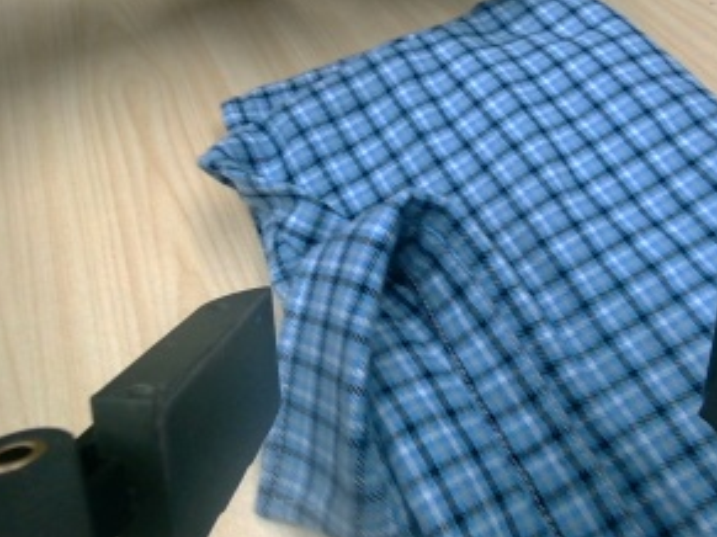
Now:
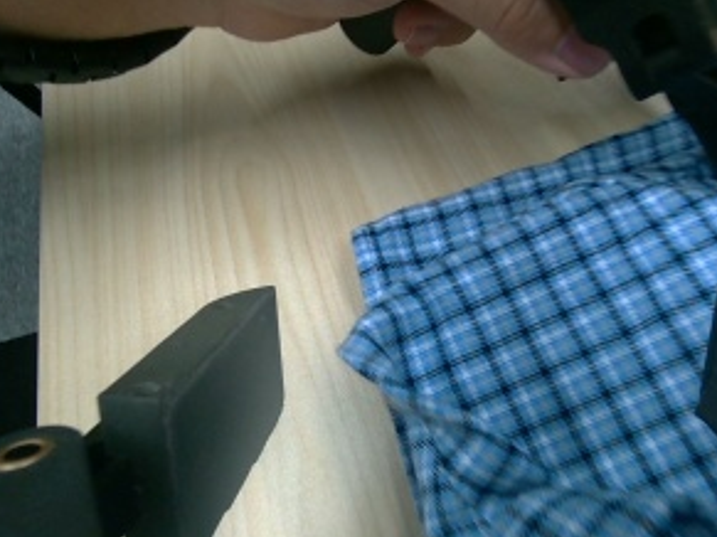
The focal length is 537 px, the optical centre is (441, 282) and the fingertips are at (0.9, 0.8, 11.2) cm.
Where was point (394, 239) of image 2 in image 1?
[256, 104]
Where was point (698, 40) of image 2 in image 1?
out of view
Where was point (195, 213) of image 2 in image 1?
[90, 123]
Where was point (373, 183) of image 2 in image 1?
[237, 80]
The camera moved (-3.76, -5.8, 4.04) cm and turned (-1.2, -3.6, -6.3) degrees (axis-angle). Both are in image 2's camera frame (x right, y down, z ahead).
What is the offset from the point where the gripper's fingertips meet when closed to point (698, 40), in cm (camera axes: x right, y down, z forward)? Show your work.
In image 1: out of view, so can't triangulate
Depth ≈ 11.7 cm
Right of the camera = (x - centre x) · depth / focal length = (698 - 441) · 11.7 / 537 = 5.6 cm
Down from the camera = (y - centre y) · depth / focal length = (40 - 282) · 11.7 / 537 = -5.3 cm
Offset = (right, down, depth) - fingertips = (5.6, -5.3, 11.7) - (0.9, 0.8, 11.2) = (4.7, -6.1, 0.5) cm
Would closing now pinch that exact spot? no
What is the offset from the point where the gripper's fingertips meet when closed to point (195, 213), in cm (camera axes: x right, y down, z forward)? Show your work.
In image 1: (90, 123)
Lens distortion: small
Without the rotation = (90, 123) rotated by (1.2, 3.6, 6.3) degrees = (153, 82)
Disparity in y = 82 - 213 = -131 px
Pixels from centre = 82 - 282 = -200 px
Depth = (focal length · move down - pixels from centre · move ahead) / disparity = (537 · (-5.8) - (-200) · 4.04) / (-131) = (-3114.6 - (-808)) / (-131) = -2306.6 / (-131) = 17.6 cm
Right of the camera = (x - centre x) · depth / focal length = (195 - 441) · 17.6 / 537 = -8.1 cm
Down from the camera = (y - centre y) · depth / focal length = (213 - 282) · 17.6 / 537 = -2.3 cm
Offset = (right, down, depth) - fingertips = (-8.1, -2.3, 17.6) - (0.9, 0.8, 11.2) = (-9.0, -3.1, 6.4) cm
Would closing now pinch that exact spot? no
